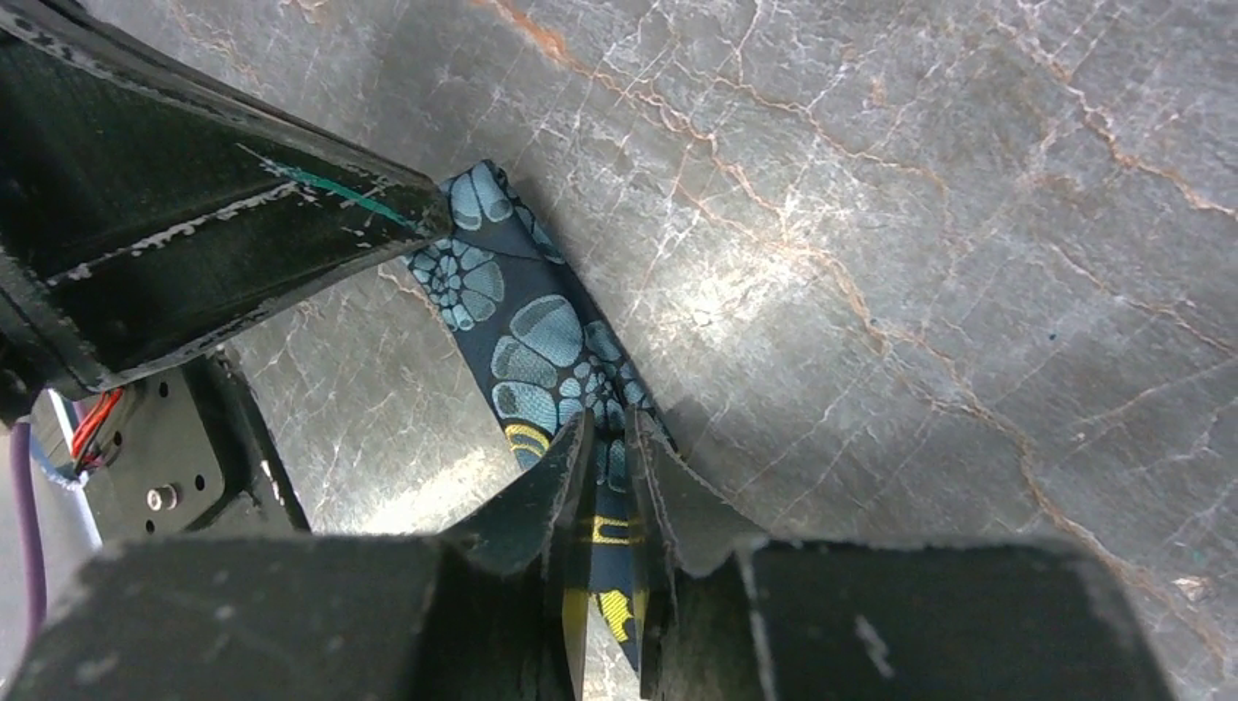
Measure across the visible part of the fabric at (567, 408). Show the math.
Physical size ~ 3.8 cm
Edges: (508, 441), (636, 370)
Size in the image = sqrt((636 - 508)**2 + (441 - 370)**2) = 146 px
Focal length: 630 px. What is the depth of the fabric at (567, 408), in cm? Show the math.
Distance = focal length * physical size / size in the image = 630 * 3.8 / 146 = 16.4 cm
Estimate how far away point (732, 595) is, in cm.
4.0
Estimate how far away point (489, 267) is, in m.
0.16
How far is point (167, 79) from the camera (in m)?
0.12
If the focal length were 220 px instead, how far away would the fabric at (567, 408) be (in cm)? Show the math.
Distance = focal length * physical size / size in the image = 220 * 3.8 / 146 = 5.7 cm
